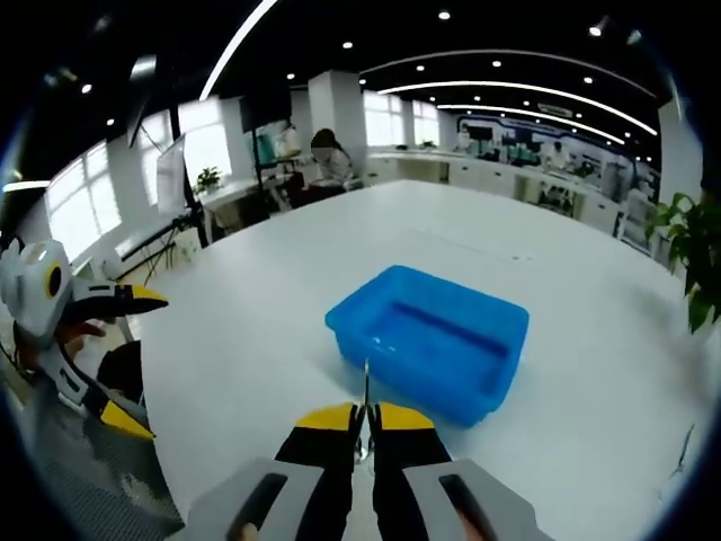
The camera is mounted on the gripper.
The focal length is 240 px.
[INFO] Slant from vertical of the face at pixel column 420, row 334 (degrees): 89 deg
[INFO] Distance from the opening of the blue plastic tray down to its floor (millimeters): 49 mm
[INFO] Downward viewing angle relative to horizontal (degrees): 31 deg
